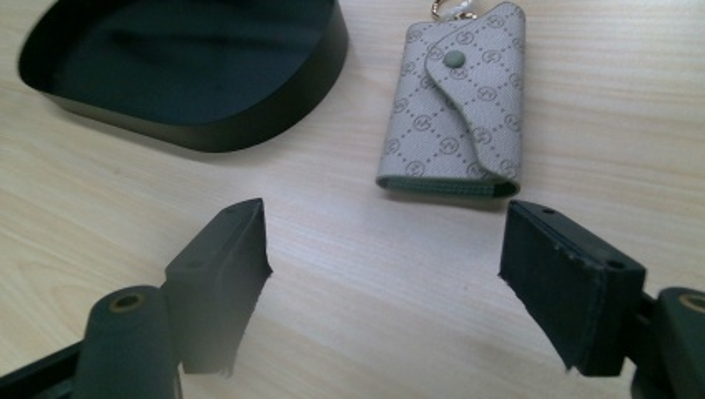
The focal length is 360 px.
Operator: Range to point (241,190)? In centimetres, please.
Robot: ~21 centimetres
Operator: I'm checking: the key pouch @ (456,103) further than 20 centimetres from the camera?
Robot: nope
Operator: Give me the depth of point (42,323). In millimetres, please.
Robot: ~206 millimetres
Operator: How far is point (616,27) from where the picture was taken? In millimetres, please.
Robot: ~194 millimetres
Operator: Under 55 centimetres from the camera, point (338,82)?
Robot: yep
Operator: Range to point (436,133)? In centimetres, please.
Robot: ~17 centimetres
